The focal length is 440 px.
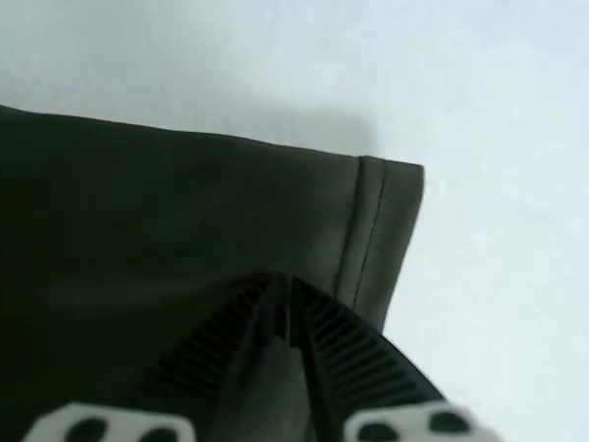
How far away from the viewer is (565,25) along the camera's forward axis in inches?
5.66

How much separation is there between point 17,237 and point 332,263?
9.3 centimetres

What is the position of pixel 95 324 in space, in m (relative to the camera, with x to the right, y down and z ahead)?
(-0.061, 0.031, 0.136)

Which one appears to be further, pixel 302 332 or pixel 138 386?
pixel 302 332

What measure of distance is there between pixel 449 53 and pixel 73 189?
125mm

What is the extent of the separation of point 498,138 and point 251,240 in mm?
90

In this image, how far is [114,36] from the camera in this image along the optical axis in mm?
142

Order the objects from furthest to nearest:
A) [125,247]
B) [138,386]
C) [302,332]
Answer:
[125,247], [302,332], [138,386]

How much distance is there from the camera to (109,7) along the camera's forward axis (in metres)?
0.141

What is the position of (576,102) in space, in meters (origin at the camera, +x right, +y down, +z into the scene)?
(0.096, -0.040, 0.147)

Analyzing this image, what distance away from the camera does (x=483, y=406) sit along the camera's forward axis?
16.2 centimetres

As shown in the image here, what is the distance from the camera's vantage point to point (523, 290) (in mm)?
156

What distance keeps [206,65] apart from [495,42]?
0.311 ft

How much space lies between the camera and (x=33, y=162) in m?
0.130

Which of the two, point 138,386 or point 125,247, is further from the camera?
point 125,247

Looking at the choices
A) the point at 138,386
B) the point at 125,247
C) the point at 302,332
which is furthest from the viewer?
the point at 125,247

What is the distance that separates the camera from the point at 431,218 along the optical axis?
152mm

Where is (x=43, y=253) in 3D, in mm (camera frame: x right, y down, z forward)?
(-74, 10, 133)

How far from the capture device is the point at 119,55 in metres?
0.143

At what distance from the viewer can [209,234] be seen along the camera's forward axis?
13.5cm

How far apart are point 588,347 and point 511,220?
0.189ft

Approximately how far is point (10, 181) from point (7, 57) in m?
0.043

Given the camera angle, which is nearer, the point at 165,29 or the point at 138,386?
the point at 138,386
